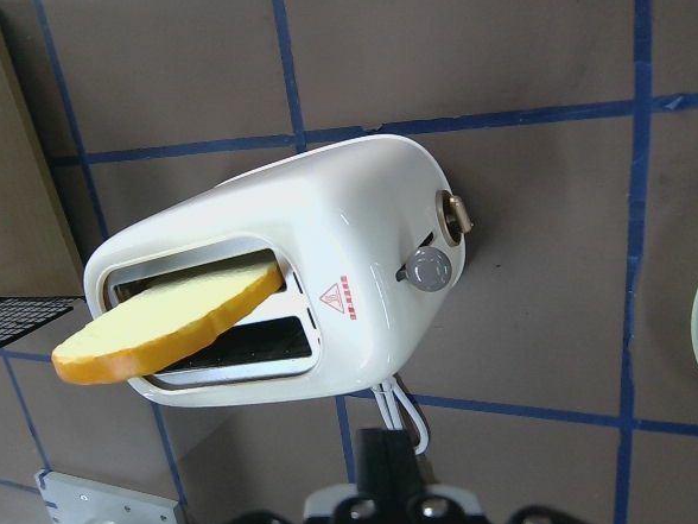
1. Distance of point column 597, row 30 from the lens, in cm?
34.7 centimetres
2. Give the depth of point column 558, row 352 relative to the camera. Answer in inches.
17.0 inches
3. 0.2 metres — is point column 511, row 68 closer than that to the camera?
No
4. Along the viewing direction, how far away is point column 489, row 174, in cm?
40.3 centimetres
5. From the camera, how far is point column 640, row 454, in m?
0.438 metres
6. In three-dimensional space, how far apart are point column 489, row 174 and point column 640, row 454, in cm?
25.4 centimetres
